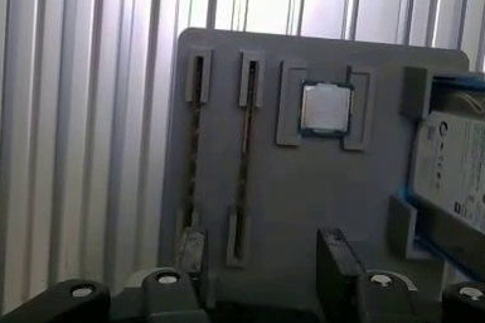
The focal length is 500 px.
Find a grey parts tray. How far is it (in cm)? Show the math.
Position in the image: (324, 157)
Endpoints: (169, 160), (406, 181)
Apparent span = sqrt((406 - 169)**2 + (181 - 160)**2) = 238 px
True span ~ 17.0 cm
Distance = focal length * true span / apparent span = 500 * 17.0 / 238 = 35.7 cm
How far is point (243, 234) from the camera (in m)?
0.34
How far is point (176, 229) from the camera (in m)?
0.35
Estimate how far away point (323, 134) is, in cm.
34.5
